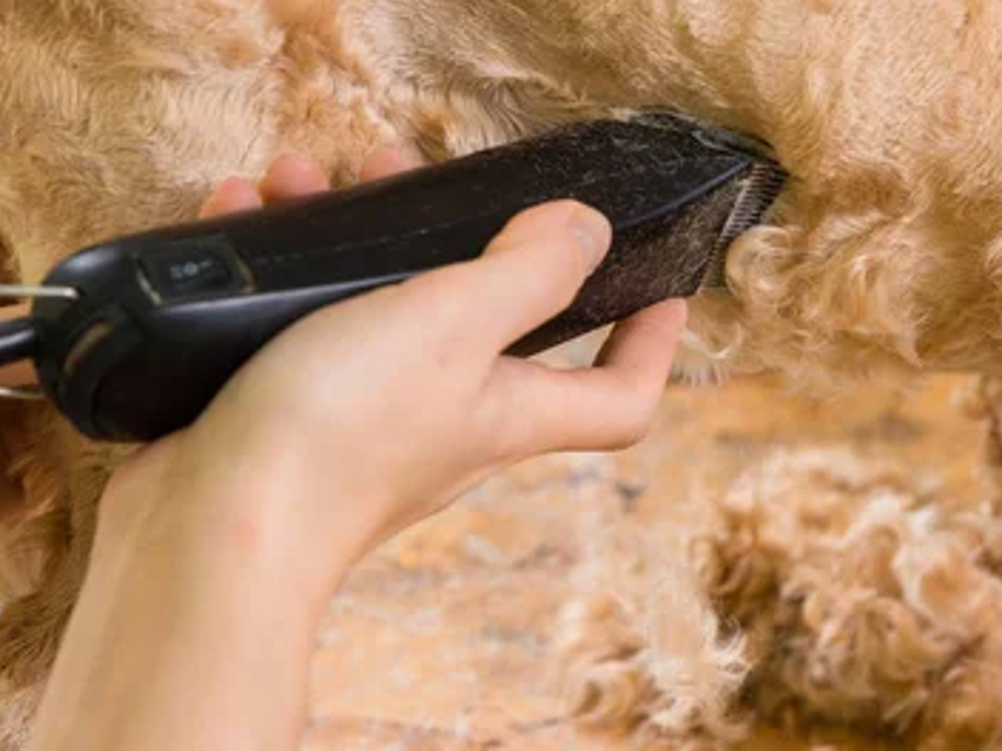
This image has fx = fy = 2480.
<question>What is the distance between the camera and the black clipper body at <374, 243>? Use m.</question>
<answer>I'd estimate 0.595 m.</answer>
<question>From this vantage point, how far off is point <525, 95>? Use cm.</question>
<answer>75.8 cm.</answer>
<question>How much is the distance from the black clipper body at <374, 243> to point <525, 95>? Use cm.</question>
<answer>They're about 17.0 cm apart.</answer>
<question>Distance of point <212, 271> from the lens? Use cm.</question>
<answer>The camera is 55.7 cm from point <212, 271>.</answer>
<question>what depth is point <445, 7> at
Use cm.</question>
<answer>Somewhere near 74.0 cm.</answer>
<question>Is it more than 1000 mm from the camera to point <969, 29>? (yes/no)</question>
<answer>No</answer>
